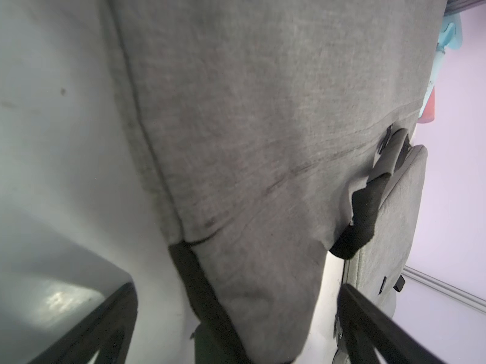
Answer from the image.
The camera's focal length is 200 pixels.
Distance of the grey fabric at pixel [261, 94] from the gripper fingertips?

about 0.084 metres

